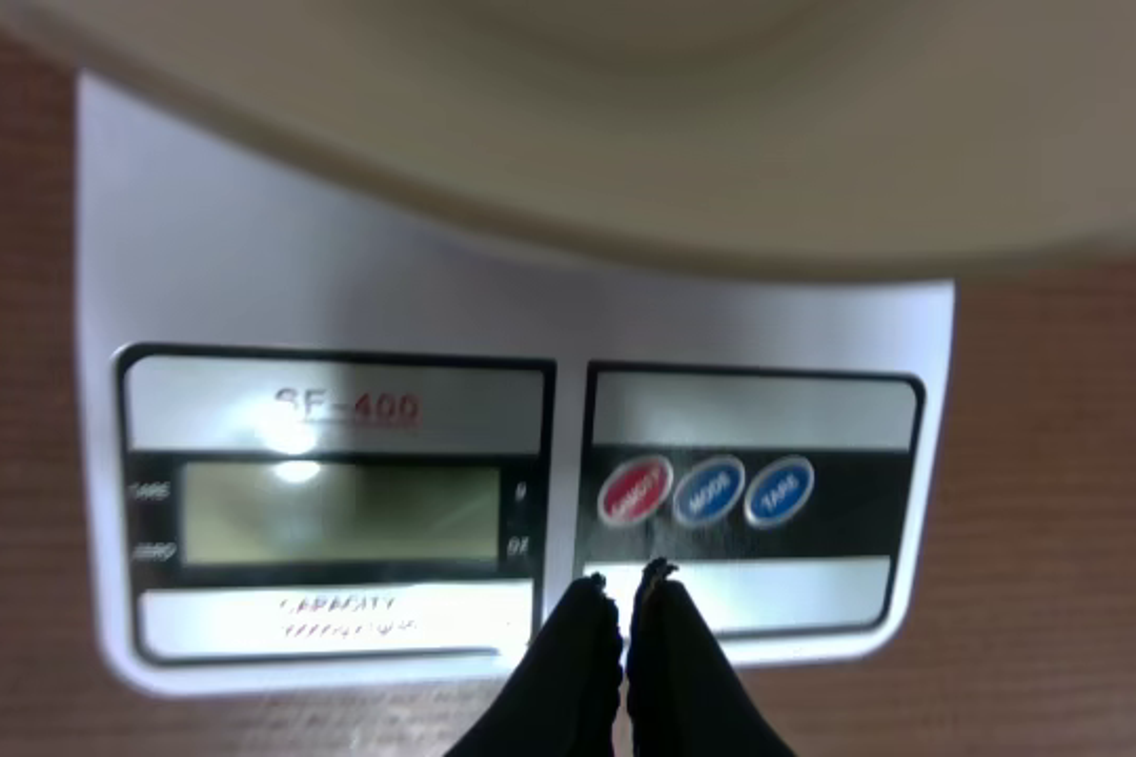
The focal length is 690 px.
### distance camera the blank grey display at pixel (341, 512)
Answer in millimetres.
Around 116 mm.

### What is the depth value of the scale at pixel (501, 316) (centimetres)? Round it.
12 cm, roughly.

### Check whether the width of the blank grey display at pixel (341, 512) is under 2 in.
Yes

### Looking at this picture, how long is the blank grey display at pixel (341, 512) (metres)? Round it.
0.05 m or so.

